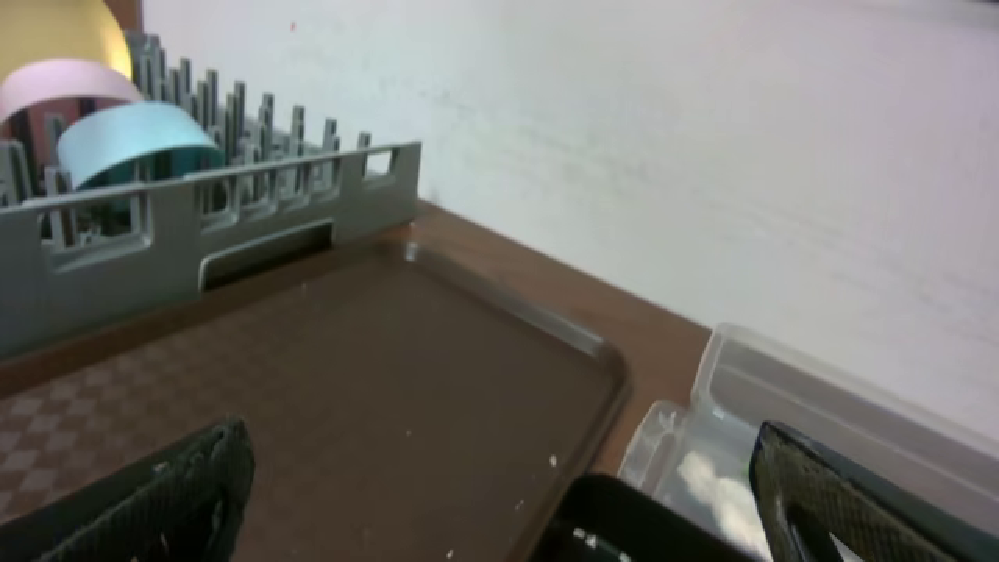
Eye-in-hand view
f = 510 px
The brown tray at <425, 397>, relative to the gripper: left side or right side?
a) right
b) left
b

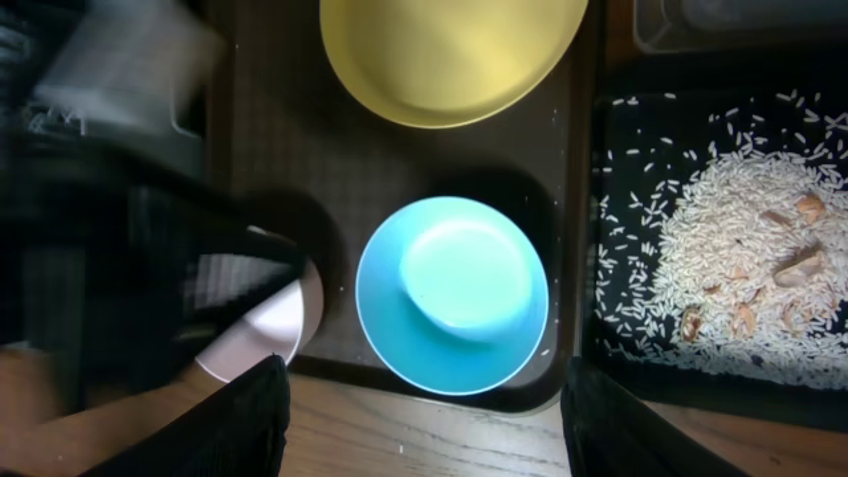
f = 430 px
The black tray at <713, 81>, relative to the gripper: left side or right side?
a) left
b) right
b

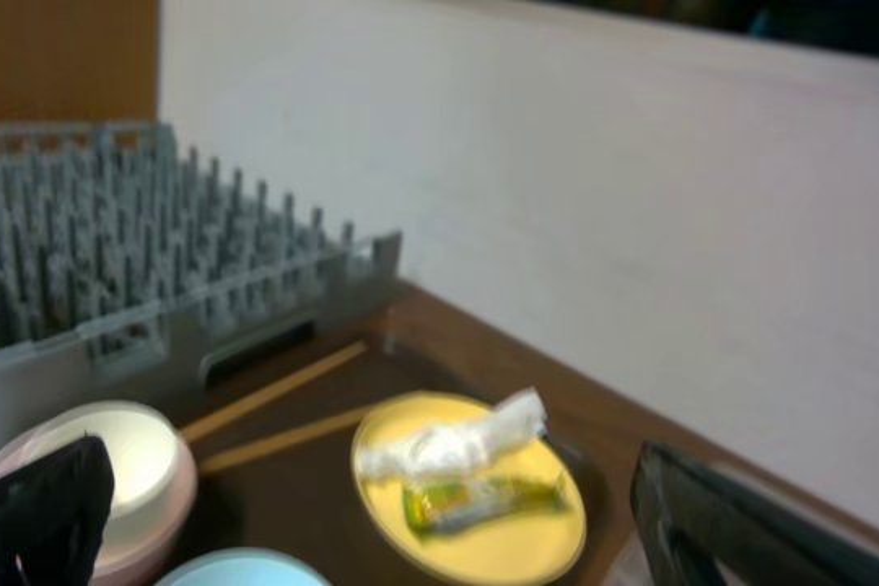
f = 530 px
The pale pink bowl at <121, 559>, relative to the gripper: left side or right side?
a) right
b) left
b

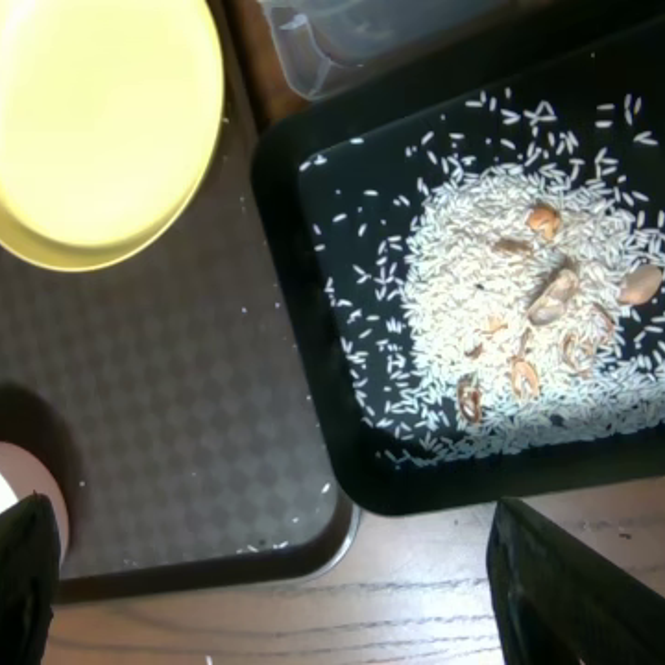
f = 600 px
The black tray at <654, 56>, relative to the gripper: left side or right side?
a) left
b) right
b

